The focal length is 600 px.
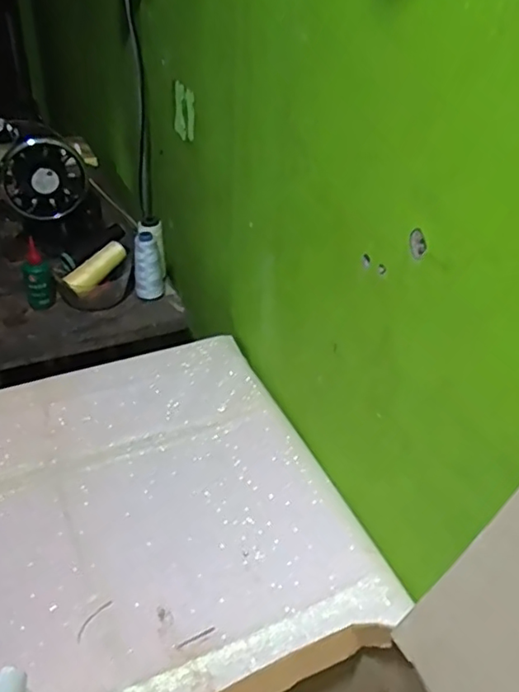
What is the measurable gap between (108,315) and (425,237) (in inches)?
24.41

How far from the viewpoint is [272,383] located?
80.6 cm

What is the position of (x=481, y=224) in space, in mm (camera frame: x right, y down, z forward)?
(150, -83, 402)

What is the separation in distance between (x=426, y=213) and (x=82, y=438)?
0.499 metres

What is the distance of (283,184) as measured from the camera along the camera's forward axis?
64.6cm

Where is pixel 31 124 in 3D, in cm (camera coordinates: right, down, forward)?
(-43.0, -41.9, 109.6)

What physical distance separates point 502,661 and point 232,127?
0.632 metres

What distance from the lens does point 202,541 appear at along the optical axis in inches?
25.06

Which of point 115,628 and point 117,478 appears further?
point 117,478

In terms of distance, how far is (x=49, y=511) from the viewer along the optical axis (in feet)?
2.171

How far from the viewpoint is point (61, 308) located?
3.130 feet

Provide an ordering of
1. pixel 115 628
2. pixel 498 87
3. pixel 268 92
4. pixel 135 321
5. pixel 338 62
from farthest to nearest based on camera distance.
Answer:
pixel 135 321
pixel 268 92
pixel 115 628
pixel 338 62
pixel 498 87

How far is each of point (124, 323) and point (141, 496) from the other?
0.332 meters

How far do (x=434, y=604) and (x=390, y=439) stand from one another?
16.4cm

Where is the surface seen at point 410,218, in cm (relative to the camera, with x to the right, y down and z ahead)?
(11.7, -9.9, 46.0)

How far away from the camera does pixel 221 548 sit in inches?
24.87

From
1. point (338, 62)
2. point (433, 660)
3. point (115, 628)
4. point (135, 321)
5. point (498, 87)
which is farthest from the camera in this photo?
point (135, 321)

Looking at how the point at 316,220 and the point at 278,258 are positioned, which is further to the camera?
the point at 278,258

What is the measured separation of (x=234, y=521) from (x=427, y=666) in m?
0.274

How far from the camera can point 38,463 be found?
710 mm

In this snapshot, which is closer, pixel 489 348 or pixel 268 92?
pixel 489 348

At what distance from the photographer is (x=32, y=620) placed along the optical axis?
0.567 meters

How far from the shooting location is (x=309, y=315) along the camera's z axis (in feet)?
2.156
